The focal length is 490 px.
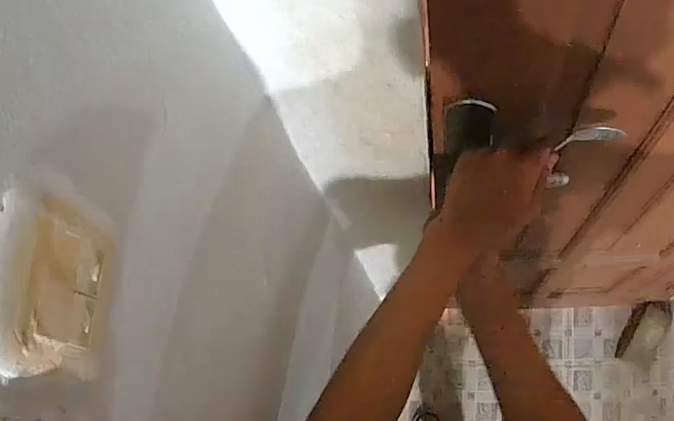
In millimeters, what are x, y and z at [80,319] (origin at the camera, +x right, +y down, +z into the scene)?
(-111, 45, 186)

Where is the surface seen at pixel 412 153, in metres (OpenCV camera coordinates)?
(0.077, -0.059, 0.494)

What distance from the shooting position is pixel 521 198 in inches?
17.39

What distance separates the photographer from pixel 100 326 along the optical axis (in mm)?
204

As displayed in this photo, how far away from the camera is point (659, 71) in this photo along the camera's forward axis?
0.384m

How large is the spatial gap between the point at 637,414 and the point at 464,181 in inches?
47.59

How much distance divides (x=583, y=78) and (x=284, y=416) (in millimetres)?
459

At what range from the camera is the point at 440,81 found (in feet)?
1.442

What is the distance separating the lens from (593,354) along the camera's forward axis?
4.144ft

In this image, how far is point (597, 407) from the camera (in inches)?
47.98

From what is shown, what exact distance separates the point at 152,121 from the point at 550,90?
1.195ft

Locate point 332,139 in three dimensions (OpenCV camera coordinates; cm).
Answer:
(-0.5, -7.1, 49.0)

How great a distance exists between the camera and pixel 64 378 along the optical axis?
17.6 centimetres

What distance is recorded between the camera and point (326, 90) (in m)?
0.408

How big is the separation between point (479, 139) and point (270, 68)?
24.5cm

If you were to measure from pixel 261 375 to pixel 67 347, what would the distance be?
0.917 feet

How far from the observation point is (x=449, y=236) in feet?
1.460
